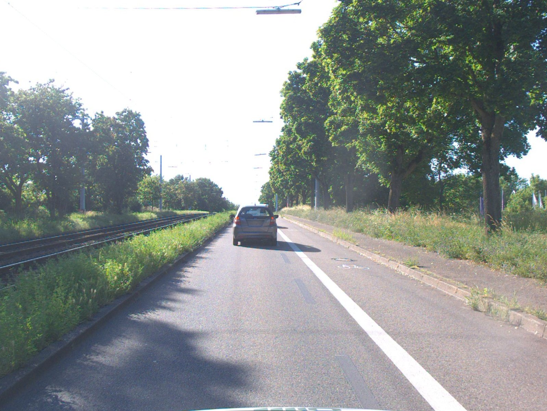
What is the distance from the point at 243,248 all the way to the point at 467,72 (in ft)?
29.1

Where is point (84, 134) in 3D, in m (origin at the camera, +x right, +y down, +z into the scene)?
(-16.89, -6.03, 49.24)

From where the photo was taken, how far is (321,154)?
37535mm

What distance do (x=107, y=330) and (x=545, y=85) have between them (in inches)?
513

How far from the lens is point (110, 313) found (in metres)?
7.14

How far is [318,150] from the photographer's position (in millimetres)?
37972

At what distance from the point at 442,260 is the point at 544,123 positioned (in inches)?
225

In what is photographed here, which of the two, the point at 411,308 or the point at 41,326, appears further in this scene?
the point at 411,308

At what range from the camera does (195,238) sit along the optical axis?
736 inches

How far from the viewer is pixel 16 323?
476 cm

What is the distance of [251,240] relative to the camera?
20.1 metres

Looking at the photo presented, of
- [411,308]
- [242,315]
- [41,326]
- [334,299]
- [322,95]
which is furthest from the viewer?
[322,95]

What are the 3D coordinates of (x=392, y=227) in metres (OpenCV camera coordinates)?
(4.59, 0.81, 21.26)

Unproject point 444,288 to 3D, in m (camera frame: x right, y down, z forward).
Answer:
(3.30, 1.53, 10.71)

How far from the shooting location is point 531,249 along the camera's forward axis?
11.7m

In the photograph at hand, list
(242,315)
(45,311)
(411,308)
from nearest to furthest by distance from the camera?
1. (45,311)
2. (242,315)
3. (411,308)

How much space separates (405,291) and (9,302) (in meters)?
6.92

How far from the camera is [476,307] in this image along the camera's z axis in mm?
8685

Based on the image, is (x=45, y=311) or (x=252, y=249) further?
(x=252, y=249)

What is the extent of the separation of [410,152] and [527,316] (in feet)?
75.9

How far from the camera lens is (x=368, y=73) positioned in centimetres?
1409

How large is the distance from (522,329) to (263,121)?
38571 mm

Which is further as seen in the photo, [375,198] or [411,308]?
[375,198]
